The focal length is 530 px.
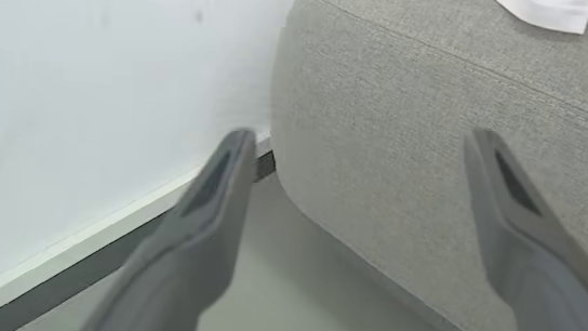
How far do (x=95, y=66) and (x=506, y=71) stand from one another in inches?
14.53

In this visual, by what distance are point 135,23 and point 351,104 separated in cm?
23.7

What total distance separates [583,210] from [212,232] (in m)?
0.280

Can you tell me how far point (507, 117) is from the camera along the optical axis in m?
0.323

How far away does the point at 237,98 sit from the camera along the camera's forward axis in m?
0.638

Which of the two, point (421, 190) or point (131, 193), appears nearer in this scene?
point (421, 190)

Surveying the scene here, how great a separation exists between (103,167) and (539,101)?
1.414 ft

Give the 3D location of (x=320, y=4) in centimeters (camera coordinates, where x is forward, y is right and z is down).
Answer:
(42.7, 2.3, -13.5)

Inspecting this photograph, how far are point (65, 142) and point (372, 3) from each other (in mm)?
319

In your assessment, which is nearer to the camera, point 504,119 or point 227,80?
point 504,119

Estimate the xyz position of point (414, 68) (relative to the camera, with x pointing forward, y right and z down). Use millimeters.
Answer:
(366, 88, -70)

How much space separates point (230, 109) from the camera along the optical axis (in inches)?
25.20

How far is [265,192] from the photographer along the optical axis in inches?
27.05

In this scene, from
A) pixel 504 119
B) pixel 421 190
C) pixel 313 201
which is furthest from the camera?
pixel 313 201

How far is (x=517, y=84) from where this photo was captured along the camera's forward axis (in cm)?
32.1

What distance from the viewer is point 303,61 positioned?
0.441 meters

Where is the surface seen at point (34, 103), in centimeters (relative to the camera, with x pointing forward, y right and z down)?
(48.0, -22.7, -5.6)

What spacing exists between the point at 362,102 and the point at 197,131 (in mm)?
274

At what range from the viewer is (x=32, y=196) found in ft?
1.714

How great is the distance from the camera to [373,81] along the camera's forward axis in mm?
389

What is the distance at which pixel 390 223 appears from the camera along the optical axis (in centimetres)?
42.4

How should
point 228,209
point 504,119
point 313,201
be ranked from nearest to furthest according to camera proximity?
point 228,209
point 504,119
point 313,201

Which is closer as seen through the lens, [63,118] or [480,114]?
[480,114]
